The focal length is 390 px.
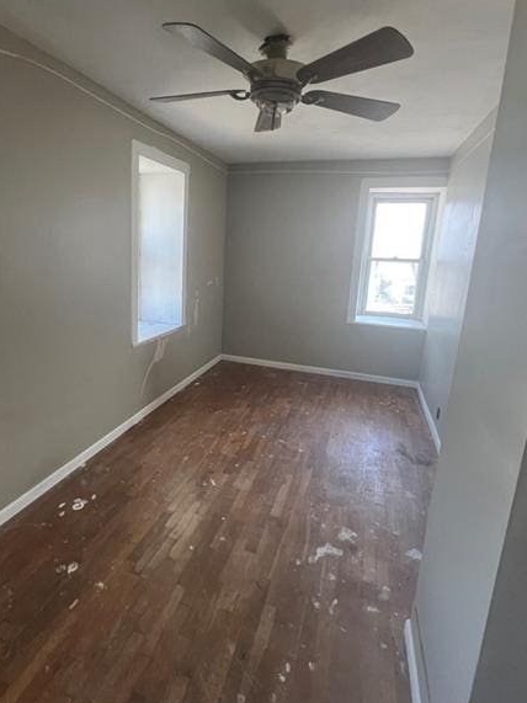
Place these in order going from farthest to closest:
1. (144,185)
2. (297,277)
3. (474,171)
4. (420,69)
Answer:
(297,277)
(144,185)
(474,171)
(420,69)

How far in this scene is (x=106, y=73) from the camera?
1.97 metres

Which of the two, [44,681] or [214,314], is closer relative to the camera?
[44,681]

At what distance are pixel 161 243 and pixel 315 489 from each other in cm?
246

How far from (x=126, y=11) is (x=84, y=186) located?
0.96 metres

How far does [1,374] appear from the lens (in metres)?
1.83

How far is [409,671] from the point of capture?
1.51 meters

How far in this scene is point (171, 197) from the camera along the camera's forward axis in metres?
3.38

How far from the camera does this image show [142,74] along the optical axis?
1972 mm

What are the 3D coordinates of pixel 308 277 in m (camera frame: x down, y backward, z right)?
(-0.85, -4.39, 0.49)

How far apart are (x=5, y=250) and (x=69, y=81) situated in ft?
3.31

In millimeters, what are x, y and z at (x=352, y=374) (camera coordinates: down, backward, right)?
(235, -4507, 975)

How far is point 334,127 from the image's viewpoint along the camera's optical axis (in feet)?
9.30

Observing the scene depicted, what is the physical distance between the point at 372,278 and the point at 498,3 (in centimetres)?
302

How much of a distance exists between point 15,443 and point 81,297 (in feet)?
2.92

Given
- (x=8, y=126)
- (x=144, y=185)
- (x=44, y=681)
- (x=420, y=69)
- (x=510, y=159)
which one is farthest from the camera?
(x=144, y=185)

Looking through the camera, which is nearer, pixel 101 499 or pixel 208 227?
pixel 101 499

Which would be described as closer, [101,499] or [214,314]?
[101,499]

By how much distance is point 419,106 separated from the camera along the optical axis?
2.44 m

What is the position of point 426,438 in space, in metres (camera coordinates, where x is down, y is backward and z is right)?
(0.67, -3.28, 1.27)

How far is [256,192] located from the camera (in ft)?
14.0

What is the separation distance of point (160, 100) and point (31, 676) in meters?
2.38

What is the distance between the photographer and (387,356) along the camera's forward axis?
4.37m
